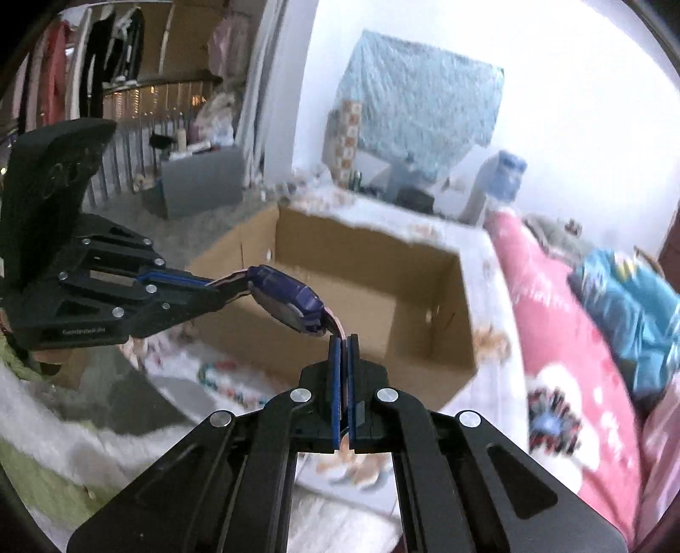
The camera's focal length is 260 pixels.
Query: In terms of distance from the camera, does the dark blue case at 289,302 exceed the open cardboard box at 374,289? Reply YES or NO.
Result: NO
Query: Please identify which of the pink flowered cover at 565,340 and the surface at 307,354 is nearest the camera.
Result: the surface at 307,354
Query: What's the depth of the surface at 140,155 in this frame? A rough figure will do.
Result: 1.62m
